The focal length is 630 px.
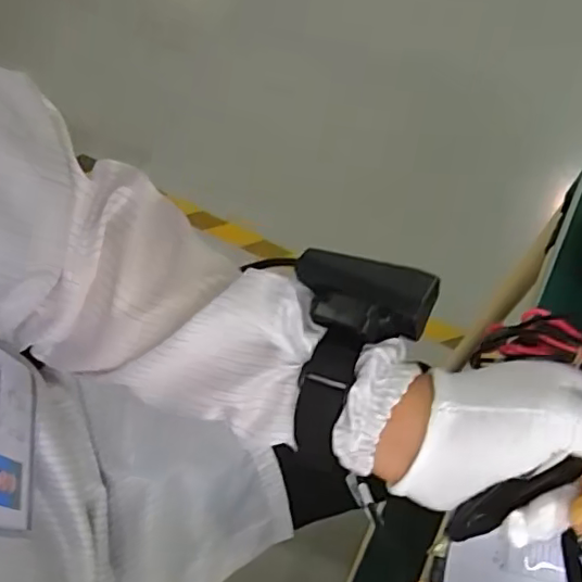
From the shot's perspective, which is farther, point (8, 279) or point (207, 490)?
point (207, 490)

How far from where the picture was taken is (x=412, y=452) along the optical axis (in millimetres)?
290

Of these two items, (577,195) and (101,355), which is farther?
(577,195)

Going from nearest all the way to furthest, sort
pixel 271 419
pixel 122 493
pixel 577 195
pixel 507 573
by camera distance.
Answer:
pixel 271 419
pixel 507 573
pixel 122 493
pixel 577 195

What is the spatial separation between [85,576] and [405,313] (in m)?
0.264

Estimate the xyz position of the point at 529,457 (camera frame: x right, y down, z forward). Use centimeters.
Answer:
(10.5, 7.4, 26.8)

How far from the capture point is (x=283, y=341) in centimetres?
30.6

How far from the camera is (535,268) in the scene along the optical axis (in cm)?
55.5

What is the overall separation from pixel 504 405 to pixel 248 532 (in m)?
0.276

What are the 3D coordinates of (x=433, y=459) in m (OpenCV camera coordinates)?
(0.067, 0.080, 0.285)

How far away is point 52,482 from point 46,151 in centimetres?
19.5

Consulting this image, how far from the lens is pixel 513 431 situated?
26.6 centimetres

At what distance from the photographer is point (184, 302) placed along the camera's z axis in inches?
12.59

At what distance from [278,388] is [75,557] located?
0.614ft

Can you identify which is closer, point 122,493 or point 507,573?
point 507,573

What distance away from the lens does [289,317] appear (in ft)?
1.004

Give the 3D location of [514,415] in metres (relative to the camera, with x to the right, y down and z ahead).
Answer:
(0.097, 0.055, 0.267)

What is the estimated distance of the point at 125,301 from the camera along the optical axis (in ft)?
1.065

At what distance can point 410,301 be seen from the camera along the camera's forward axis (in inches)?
11.99

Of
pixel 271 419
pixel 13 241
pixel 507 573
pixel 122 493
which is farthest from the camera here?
pixel 122 493

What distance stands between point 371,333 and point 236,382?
7.2cm

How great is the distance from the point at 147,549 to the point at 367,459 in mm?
222

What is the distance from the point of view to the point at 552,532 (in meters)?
0.278
